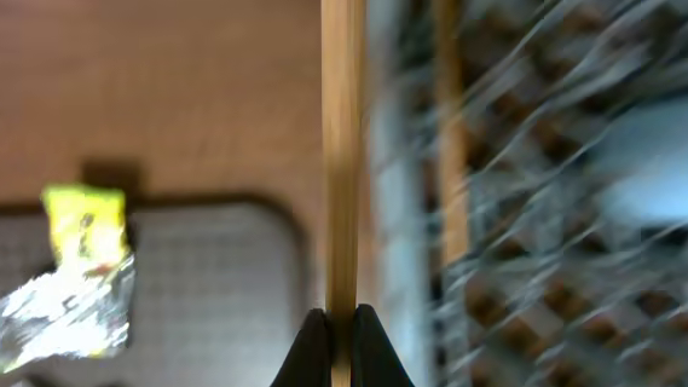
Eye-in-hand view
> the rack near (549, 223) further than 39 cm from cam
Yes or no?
no
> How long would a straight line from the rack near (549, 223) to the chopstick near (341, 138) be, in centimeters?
23.3 cm
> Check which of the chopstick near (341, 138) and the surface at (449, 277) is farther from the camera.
the surface at (449, 277)
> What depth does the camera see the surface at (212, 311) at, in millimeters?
289 mm
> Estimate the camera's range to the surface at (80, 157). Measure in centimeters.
29.4 cm
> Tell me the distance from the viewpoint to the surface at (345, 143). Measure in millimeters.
76 mm
